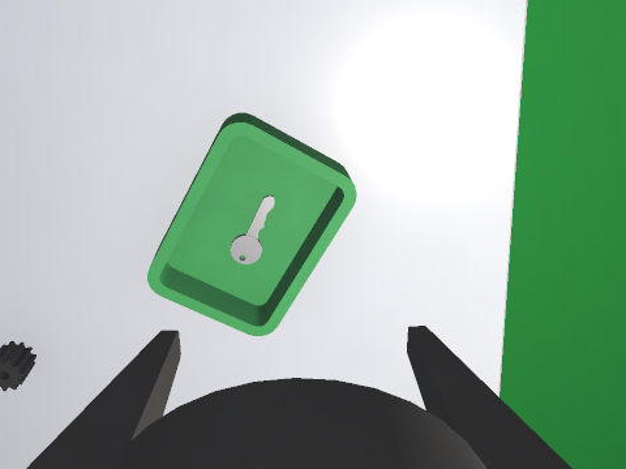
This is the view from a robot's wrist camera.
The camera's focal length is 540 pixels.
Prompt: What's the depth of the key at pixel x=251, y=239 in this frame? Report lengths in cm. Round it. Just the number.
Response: 34

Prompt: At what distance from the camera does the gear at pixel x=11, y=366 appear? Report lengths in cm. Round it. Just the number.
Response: 35

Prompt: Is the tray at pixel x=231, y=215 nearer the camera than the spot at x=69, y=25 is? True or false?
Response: False

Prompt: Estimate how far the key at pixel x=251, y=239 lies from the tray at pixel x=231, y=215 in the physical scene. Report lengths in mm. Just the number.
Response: 19

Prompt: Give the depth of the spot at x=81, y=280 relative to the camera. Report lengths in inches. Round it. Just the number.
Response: 14

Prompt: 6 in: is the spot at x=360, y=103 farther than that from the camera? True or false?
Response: True

